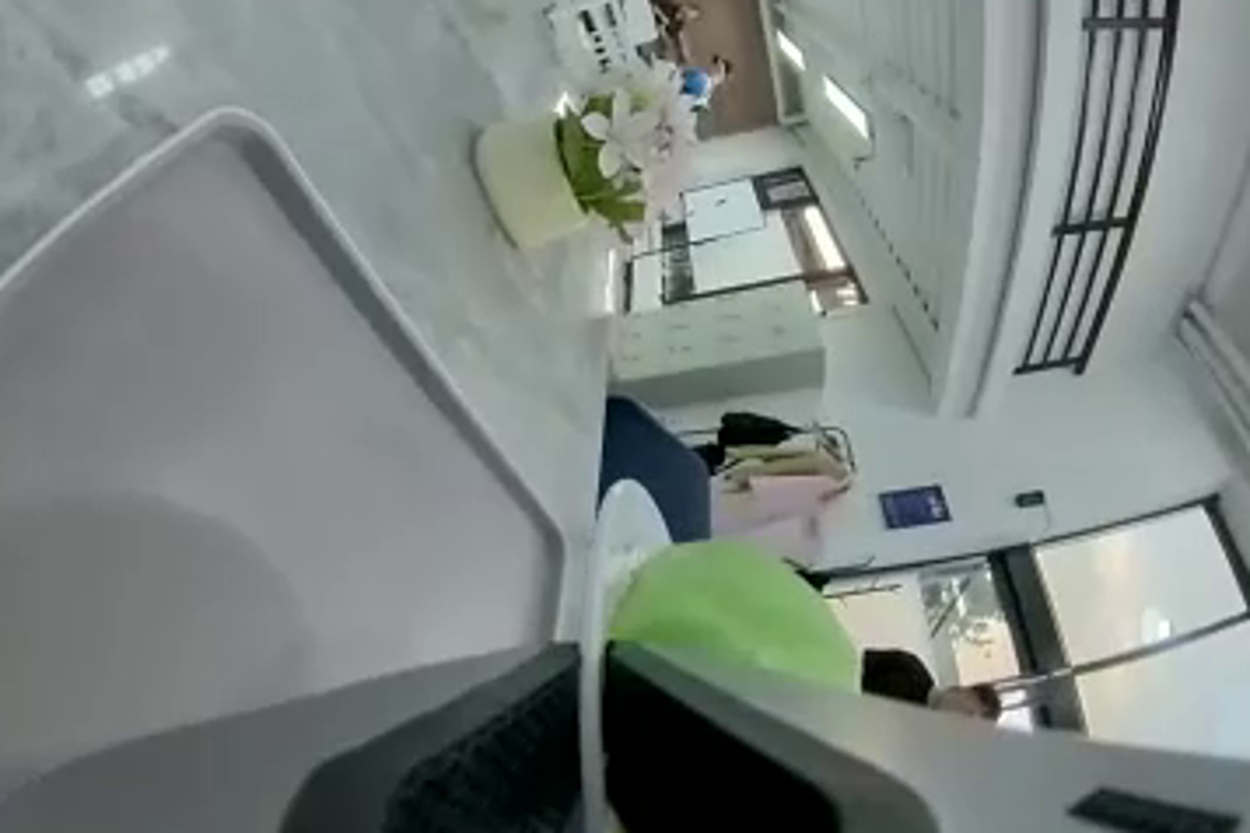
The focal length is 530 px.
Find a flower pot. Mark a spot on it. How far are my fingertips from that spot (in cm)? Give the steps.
Where the fingertips would meet: pixel (629, 632), depth ≈ 11.0 cm
Flower pot: pixel (519, 169), depth ≈ 45.1 cm
Forward = object depth - fingertip depth = 45.1 - 11.0 = 34.1 cm
Right of the fingertips ≈ -7.3 cm
Down from the fingertips ≈ -24.9 cm
Straight-line distance = √(forward² + right² + down²) = √(34.1² + (-7.3)² + (-24.9)²) = 42.8 cm
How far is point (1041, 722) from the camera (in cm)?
209.9
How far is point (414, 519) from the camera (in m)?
0.287
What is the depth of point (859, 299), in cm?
424.0
